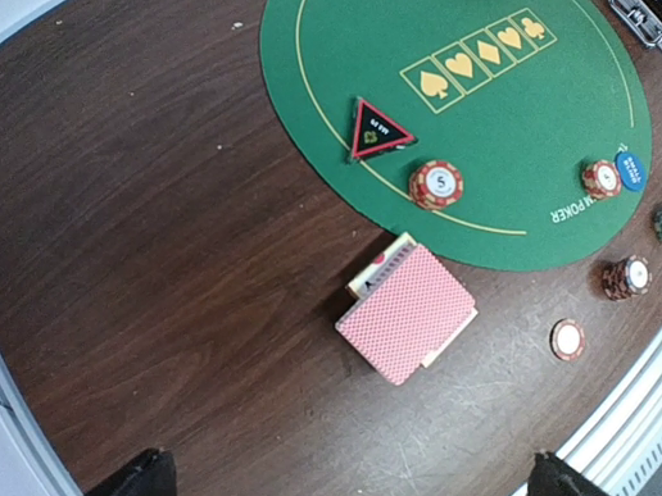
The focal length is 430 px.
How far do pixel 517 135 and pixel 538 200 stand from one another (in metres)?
0.07

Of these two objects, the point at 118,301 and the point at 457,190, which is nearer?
the point at 118,301

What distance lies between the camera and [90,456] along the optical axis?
298 mm

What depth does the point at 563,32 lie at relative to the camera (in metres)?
0.45

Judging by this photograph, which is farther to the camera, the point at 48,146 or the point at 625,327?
the point at 625,327

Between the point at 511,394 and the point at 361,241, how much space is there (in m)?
0.19

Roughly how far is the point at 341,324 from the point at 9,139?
0.38 m

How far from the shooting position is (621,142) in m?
0.42

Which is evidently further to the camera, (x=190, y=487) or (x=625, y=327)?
(x=625, y=327)

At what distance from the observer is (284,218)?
358 mm

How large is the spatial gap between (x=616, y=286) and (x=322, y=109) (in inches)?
13.17

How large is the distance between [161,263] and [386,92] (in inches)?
10.11

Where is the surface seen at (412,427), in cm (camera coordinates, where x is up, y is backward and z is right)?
(-14.9, -33.3, 6.7)

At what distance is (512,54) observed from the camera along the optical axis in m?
0.42

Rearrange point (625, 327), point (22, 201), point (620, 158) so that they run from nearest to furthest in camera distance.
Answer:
point (22, 201) < point (625, 327) < point (620, 158)

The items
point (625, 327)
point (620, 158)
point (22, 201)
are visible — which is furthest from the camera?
point (620, 158)

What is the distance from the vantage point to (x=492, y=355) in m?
0.35

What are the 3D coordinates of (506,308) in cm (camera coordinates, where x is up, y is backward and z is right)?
(-5.4, -36.3, 15.7)

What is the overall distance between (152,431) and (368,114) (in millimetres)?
329

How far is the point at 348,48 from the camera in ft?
1.31

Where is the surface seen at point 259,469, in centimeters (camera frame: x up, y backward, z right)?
(-17.8, -31.3, -5.8)

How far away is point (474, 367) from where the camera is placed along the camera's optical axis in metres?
0.35

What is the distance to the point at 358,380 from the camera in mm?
337
